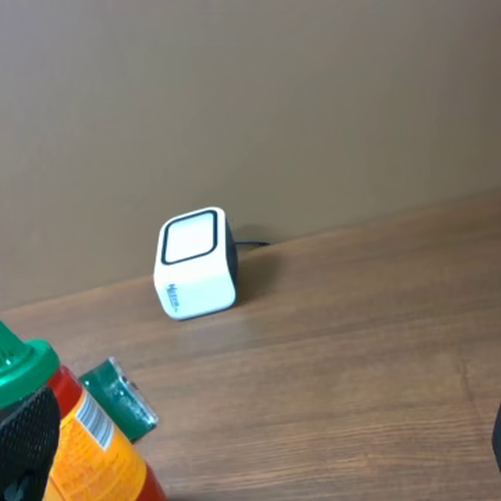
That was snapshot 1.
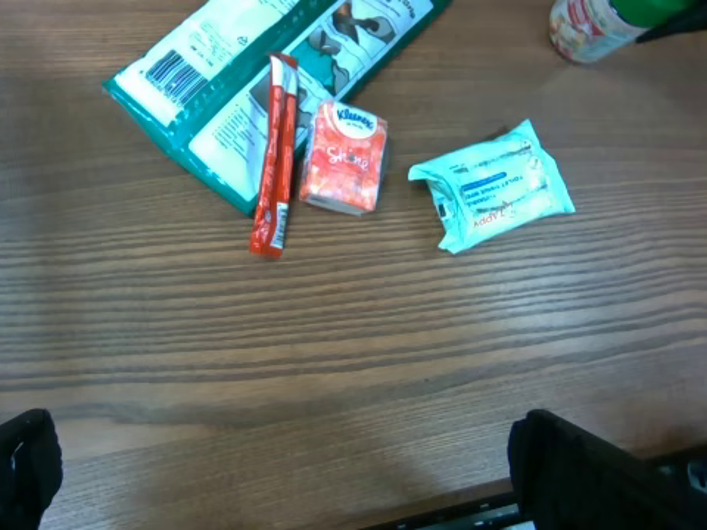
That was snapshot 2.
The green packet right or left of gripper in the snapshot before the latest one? left
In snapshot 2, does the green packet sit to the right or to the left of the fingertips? left
